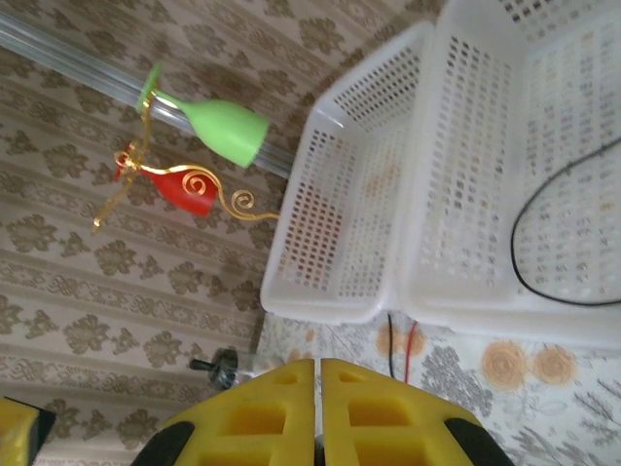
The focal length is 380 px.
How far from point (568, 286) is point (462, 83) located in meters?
0.22

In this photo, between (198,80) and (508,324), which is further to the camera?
(198,80)

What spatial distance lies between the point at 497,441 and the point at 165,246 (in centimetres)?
64.4

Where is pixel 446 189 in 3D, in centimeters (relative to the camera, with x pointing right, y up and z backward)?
(12.5, 4.0, -34.9)

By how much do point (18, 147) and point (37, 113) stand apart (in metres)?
0.07

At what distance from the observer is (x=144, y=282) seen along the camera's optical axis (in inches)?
28.50

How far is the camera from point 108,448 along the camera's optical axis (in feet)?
2.14

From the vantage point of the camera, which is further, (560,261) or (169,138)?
(169,138)

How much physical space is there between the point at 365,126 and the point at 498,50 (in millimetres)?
243

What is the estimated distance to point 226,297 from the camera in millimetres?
803

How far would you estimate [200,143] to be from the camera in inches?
32.42

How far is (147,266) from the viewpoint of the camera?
73.1 cm

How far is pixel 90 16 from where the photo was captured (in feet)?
2.00

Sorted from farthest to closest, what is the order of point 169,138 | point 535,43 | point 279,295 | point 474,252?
point 169,138 → point 279,295 → point 535,43 → point 474,252

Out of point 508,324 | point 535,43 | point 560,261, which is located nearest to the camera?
point 508,324

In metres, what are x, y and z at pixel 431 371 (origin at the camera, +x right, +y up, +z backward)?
(0.124, -0.142, -0.387)

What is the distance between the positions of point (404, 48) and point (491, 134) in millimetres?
162

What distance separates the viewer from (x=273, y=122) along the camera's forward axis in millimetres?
790

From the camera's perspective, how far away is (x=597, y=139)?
1.038ft

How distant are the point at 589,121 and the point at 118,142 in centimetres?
74.4

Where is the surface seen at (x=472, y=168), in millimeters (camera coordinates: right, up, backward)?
(156, 62, -364)

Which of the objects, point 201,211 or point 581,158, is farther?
point 201,211

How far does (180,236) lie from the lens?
2.533ft
